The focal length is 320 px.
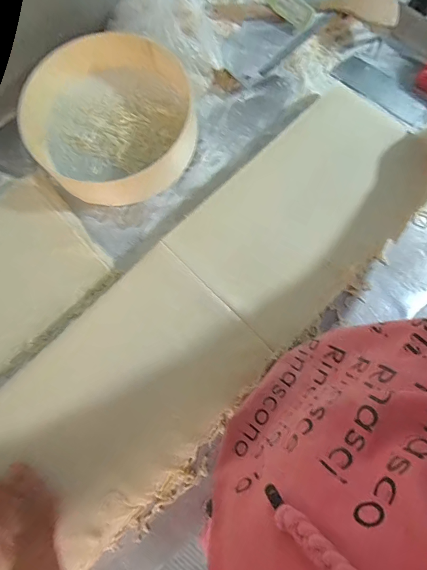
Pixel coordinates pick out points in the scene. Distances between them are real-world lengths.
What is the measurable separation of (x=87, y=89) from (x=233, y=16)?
12.33 inches

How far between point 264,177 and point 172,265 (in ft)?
0.68

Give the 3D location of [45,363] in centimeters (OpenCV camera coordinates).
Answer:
(-24.9, 11.7, 47.4)

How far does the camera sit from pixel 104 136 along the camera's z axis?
1.929 feet

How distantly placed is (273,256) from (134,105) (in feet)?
1.29

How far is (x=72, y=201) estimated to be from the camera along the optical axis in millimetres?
580

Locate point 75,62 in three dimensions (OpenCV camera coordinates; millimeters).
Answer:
(-253, -407, 585)

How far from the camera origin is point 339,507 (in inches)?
7.06

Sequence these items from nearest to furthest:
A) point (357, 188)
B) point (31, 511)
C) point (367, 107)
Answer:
point (31, 511), point (357, 188), point (367, 107)

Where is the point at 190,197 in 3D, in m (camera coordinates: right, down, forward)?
(-0.043, -0.159, 0.583)

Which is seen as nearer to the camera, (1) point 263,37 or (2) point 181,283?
(2) point 181,283

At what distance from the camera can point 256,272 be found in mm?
498

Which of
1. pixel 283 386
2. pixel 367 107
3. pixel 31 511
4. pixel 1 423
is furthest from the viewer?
pixel 367 107

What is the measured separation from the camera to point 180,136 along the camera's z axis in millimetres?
589

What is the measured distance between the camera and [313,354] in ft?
1.10

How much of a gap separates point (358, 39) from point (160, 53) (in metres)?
0.42

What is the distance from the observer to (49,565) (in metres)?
0.34

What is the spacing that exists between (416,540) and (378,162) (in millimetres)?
540

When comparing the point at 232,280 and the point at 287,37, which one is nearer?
the point at 232,280

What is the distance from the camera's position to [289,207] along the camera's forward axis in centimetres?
52.0

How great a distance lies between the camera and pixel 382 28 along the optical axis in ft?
2.08

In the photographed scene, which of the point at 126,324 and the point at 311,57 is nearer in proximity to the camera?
the point at 126,324
